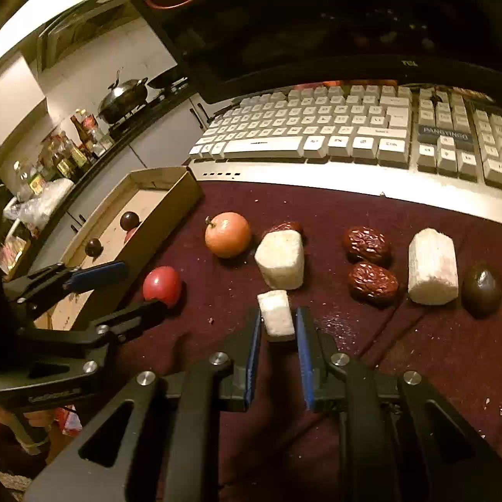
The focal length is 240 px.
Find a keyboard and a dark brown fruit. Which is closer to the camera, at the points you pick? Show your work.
Keyboard: at (441, 147), depth ≈ 14.0 cm
Dark brown fruit: at (375, 285), depth ≈ 11.2 cm
Comparison: 11.2 < 14.0
Closer to the camera: dark brown fruit
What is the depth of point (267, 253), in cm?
13.5
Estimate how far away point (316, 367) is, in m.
0.073
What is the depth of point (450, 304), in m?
0.102
